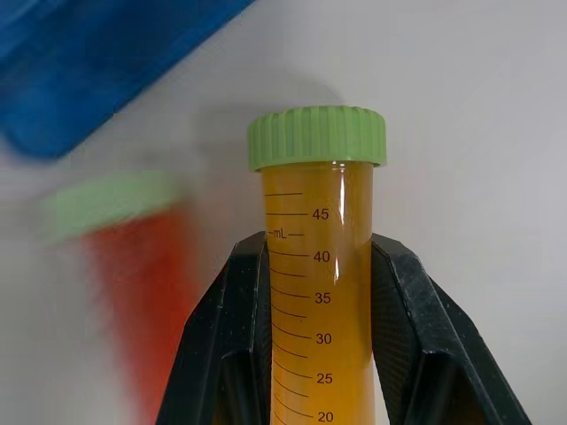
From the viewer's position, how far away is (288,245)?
0.270ft

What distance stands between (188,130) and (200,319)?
0.077m

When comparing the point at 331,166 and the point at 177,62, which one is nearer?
the point at 331,166

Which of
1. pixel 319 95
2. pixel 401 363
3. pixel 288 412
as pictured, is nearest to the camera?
pixel 401 363

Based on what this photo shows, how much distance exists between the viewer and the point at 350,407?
85 mm

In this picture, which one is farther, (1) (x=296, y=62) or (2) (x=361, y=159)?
(1) (x=296, y=62)

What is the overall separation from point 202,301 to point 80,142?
0.313 ft

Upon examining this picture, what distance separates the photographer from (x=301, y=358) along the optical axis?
0.083 meters

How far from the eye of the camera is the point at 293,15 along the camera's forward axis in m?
0.116

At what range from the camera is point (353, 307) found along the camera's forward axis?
0.082 metres

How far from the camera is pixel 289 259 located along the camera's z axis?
0.082m

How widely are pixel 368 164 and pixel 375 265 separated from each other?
0.079 feet

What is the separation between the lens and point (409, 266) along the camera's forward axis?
0.075m

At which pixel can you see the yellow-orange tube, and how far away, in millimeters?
(318, 282), 80 millimeters

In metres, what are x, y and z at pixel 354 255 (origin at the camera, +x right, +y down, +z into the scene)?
(0.016, 0.010, 0.081)

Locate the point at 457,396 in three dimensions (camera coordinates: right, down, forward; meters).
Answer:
(0.028, 0.030, 0.057)

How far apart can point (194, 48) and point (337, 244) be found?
3.47 inches

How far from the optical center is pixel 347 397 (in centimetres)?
8.4
